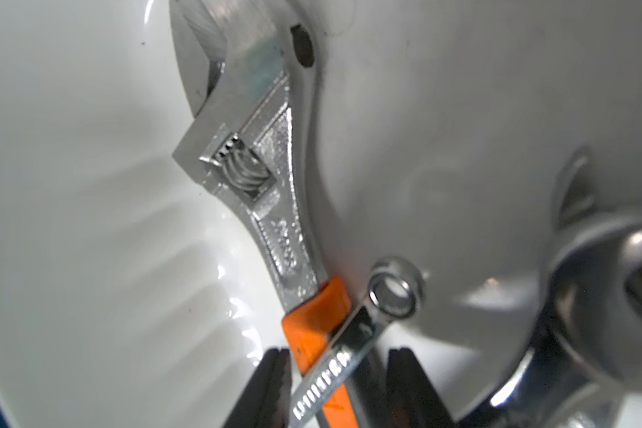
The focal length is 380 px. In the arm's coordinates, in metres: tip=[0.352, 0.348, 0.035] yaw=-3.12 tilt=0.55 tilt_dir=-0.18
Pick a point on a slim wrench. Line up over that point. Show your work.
Slim wrench: at (354, 339)
Going straight down, the gripper lands at: (328, 357)
Offset right in the picture ≈ 0.005 m
Offset up in the picture ≈ 0.005 m
Picture right, in the arm's axes = (cos(yaw), sin(yaw)) = (cos(-3.12), sin(-3.12)) = (-1.000, -0.022)
Picture up, in the arm's axes = (-sin(yaw), cos(yaw)) = (0.022, -1.000)
Move = offset right · picture right + offset up · picture up = 0.005 · (-1.000, -0.022) + 0.005 · (0.022, -1.000) = (-0.005, -0.005) m
New position = tip + move = (0.352, 0.348) + (-0.005, -0.005) = (0.347, 0.343) m
Length of the move = √((-0.005)² + (-0.005)²) = 0.007 m
Lined up before the move (within 0.02 m)? 0.007 < 0.02, so yes
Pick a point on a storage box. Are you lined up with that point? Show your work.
Storage box: at (4, 58)
Going straight down, the gripper lands at: (328, 357)
Offset right in the picture ≈ -0.075 m
Offset up in the picture ≈ 0.070 m
Picture right, in the arm's axes = (cos(yaw), sin(yaw)) = (cos(-3.12), sin(-3.12)) = (-1.000, -0.022)
Picture up, in the arm's axes = (-sin(yaw), cos(yaw)) = (0.022, -1.000)
Move = offset right · picture right + offset up · picture up = -0.075 · (-1.000, -0.022) + 0.070 · (0.022, -1.000) = (0.077, -0.068) m
New position = tip + move = (0.352, 0.348) + (0.077, -0.068) = (0.429, 0.280) m
Length of the move = √(0.077² + (-0.068)²) = 0.103 m
Lined up (within 0.02 m)? 0.103 ≥ 0.02, so no
